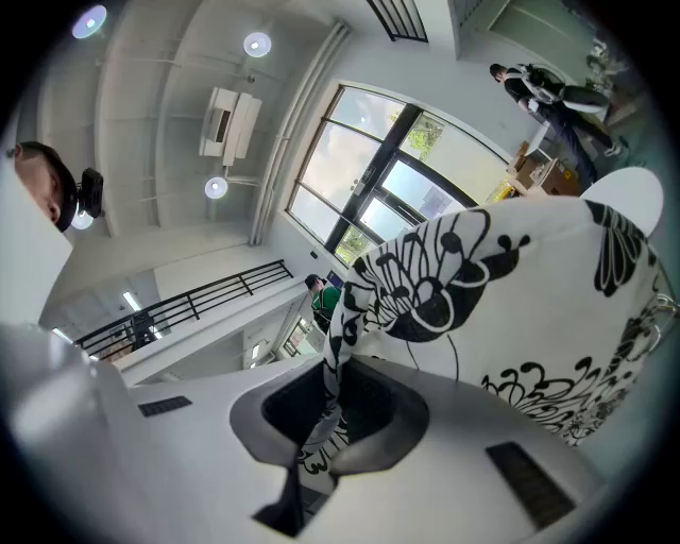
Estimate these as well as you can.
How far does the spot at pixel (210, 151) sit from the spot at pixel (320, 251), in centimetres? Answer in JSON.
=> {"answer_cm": 326}
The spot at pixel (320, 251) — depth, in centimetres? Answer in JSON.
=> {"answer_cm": 368}
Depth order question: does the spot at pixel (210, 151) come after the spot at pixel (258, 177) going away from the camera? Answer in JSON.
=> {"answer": false}
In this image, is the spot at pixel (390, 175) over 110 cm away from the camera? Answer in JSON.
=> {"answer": true}
